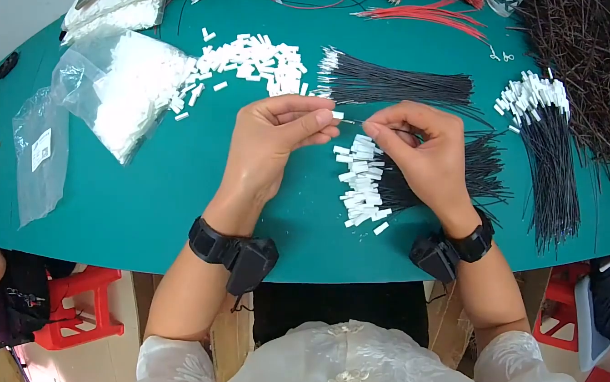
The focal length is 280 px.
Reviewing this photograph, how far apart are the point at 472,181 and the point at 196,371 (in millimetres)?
410

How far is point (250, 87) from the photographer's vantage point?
1.160 ft

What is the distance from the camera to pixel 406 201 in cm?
32.6

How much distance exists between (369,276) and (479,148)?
23.5 centimetres

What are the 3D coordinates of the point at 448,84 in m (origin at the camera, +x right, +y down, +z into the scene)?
(0.206, -0.155, 0.345)

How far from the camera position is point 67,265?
2.560 feet

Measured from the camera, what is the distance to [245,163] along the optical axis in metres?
0.247

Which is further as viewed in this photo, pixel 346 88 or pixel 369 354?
pixel 346 88

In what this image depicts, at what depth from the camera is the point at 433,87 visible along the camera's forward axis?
1.132 ft

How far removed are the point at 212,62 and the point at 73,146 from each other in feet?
0.917

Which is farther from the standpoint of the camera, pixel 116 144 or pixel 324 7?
pixel 324 7

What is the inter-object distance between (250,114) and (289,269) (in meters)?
0.189

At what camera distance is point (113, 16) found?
1.106 feet

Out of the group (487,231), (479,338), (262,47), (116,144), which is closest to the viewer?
(487,231)

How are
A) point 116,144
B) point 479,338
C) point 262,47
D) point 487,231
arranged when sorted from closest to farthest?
point 487,231, point 479,338, point 116,144, point 262,47

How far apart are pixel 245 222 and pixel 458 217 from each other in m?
0.205

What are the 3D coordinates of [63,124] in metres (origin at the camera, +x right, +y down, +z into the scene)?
(-0.430, -0.130, 0.353)

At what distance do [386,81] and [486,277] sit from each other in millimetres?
273

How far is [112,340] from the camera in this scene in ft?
3.000

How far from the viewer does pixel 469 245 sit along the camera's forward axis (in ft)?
0.826

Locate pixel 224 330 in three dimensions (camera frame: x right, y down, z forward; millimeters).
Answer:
(-235, 408, 725)

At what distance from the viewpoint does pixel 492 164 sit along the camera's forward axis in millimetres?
333
